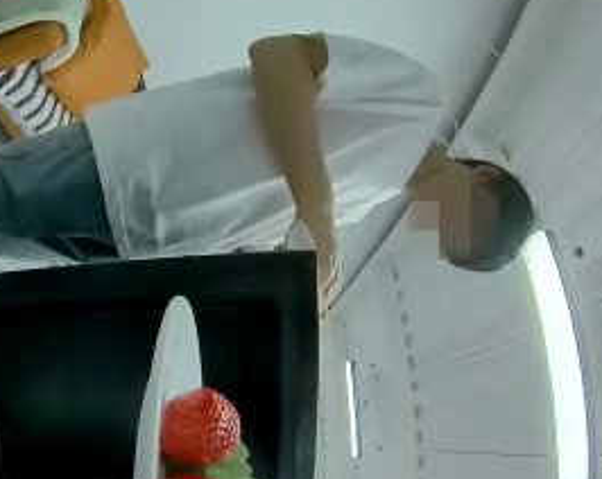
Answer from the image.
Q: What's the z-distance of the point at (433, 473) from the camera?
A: The estimated depth of the point at (433, 473) from the camera is 8.4 ft.
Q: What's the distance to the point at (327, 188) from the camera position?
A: In this image, the depth of the point at (327, 188) is roughly 1.6 ft.
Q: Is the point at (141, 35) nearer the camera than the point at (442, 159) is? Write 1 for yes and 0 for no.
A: 0
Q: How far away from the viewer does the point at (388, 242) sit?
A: The estimated depth of the point at (388, 242) from the camera is 11.4 ft.
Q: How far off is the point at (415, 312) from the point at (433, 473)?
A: The direct distance between the point at (433, 473) and the point at (415, 312) works out to 4.3 ft.
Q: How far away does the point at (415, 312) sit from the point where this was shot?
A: The distance between the camera and the point at (415, 312) comes out to 10.1 ft.
